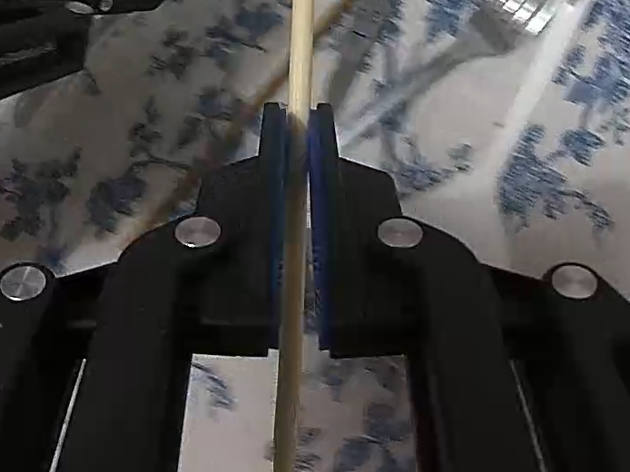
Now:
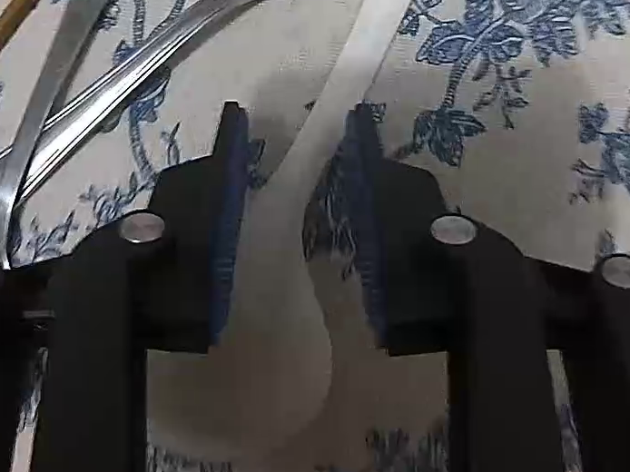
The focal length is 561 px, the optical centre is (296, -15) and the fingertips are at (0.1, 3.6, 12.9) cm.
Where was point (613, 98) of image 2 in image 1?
out of view
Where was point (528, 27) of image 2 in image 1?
out of view
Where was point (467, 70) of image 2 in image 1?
[594, 107]
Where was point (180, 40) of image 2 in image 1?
[416, 82]
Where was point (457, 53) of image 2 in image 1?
[587, 96]
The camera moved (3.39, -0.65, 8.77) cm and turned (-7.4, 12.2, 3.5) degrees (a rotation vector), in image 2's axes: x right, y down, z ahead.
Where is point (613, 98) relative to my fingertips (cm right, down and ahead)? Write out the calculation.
In image 1: out of view, so can't triangulate
Depth ~ 13.7 cm
Right of the camera ~ 8.9 cm
Down from the camera ~ 3.2 cm
Offset = (right, down, depth) - fingertips = (8.9, 3.2, 13.7) - (0.1, 3.6, 12.9) = (8.8, -0.4, 0.8) cm
Is that point where the fingertips would close? no
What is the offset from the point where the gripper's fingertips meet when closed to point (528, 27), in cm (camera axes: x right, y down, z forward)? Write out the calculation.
In image 1: out of view, so can't triangulate
Depth ~ 14.9 cm
Right of the camera ~ 6.6 cm
Down from the camera ~ 1.2 cm
Offset = (right, down, depth) - fingertips = (6.6, 1.2, 14.9) - (0.1, 3.6, 12.9) = (6.5, -2.4, 2.0) cm
Is that point where the fingertips would close? no
